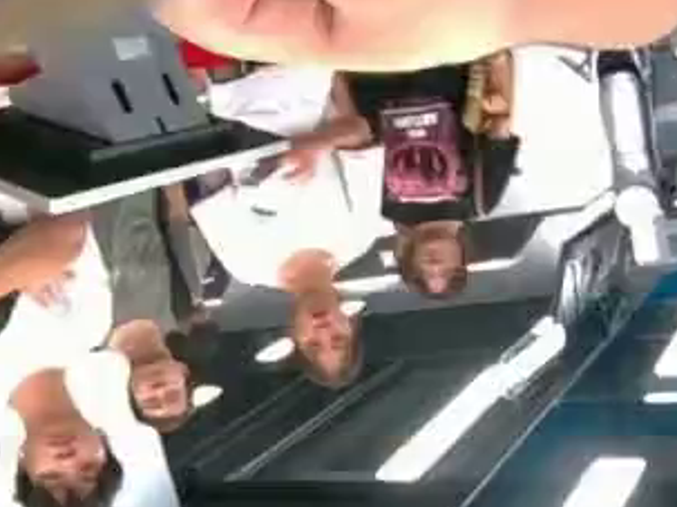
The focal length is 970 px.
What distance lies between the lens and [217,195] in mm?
2607

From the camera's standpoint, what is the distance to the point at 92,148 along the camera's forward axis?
1.370 m

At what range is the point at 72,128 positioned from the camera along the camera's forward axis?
140.4 cm

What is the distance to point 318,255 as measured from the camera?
2626mm

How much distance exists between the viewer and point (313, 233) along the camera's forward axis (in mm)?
2607

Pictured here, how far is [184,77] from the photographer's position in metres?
1.498

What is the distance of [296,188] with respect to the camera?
100.61 inches

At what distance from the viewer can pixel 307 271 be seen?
2.605 metres

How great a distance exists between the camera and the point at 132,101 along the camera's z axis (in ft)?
4.628
